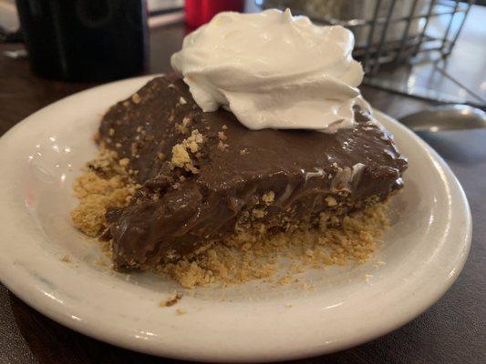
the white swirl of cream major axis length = 7.8 cm.
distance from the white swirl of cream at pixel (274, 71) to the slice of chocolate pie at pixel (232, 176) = 5.4 cm.
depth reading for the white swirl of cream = 27.1 cm.
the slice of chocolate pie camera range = 24.3 cm.
